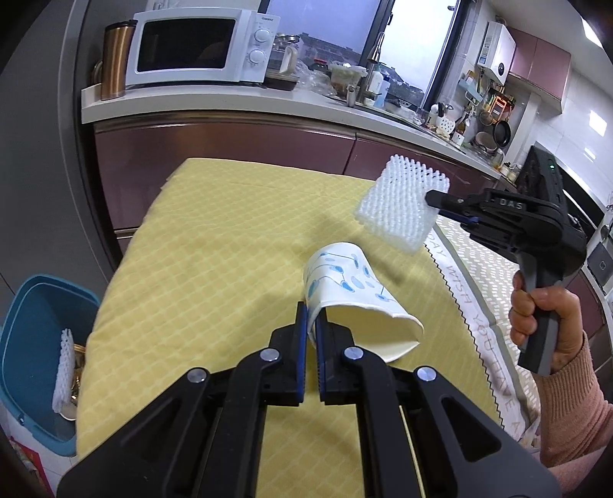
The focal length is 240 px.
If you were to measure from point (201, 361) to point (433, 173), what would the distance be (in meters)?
0.285

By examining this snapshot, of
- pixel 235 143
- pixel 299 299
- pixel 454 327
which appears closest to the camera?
pixel 299 299

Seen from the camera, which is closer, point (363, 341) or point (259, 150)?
point (363, 341)

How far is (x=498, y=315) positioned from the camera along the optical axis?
24.5 centimetres

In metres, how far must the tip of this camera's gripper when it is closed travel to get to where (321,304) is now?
0.016

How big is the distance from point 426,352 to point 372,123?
0.649 m

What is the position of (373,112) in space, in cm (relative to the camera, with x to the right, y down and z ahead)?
(31.9, -67.2, 99.8)

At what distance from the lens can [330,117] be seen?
22.08 inches

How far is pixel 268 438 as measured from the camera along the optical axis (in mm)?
106

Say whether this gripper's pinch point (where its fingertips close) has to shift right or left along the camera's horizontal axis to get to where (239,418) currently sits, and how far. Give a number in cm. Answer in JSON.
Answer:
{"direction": "left", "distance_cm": 1.9}

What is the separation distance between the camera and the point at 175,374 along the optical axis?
117 millimetres

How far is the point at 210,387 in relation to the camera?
68 millimetres

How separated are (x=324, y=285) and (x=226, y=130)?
0.506 metres

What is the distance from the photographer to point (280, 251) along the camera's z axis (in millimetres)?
226

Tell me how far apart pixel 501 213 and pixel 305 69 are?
3.412 ft

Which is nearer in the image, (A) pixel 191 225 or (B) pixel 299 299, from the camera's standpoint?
(B) pixel 299 299

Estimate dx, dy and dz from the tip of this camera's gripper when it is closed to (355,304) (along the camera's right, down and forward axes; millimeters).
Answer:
(25, -5, -10)

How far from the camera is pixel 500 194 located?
145 mm

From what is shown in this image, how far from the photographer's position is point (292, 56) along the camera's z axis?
2.319 feet

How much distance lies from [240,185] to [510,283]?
1.619 feet

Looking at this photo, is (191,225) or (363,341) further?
(191,225)

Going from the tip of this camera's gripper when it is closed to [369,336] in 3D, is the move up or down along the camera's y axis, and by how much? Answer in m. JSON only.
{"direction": "down", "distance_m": 0.027}

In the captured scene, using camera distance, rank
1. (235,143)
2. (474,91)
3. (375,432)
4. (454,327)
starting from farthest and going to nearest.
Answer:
(474,91)
(235,143)
(454,327)
(375,432)

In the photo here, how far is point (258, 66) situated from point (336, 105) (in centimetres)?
27.7

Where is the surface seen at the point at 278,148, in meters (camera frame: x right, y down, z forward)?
(-0.079, -0.260, 0.577)

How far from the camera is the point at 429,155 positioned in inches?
31.86

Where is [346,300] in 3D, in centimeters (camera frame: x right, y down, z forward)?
(2.0, 2.8, 12.1)
